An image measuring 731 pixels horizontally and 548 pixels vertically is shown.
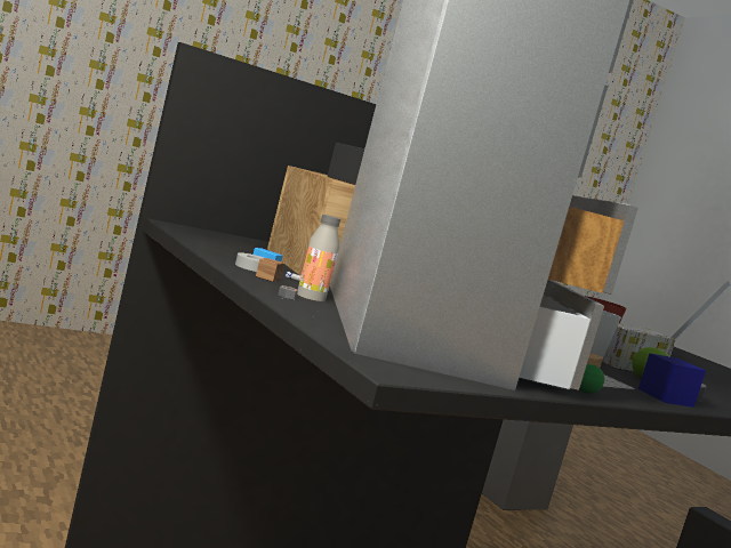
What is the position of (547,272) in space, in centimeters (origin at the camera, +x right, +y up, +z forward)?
(22.2, 0.2, 96.9)

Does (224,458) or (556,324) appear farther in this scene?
(224,458)

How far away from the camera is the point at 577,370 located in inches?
39.87

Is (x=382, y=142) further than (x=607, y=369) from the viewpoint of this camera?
No

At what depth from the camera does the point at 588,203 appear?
1.113 m

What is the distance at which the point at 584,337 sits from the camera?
1.009 m

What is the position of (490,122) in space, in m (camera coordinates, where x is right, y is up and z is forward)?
(0.147, 0.178, 0.933)

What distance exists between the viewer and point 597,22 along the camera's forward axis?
927mm

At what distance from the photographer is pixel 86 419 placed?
2768 millimetres

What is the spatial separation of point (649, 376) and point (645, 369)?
0.013m

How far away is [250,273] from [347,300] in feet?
0.916

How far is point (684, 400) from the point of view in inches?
46.29

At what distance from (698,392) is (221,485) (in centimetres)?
118.4

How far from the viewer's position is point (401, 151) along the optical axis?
3.149 feet

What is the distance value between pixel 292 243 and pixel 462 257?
24.85 inches

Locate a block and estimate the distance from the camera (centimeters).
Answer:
(270, 270), 131.1 centimeters

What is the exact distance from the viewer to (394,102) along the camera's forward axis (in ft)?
3.745

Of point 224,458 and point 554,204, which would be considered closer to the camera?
point 554,204

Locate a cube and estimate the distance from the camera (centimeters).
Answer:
[672, 380], 115.8 centimeters

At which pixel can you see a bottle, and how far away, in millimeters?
(320, 260), 1236 millimeters

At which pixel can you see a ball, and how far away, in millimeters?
[592,379], 1065 millimeters
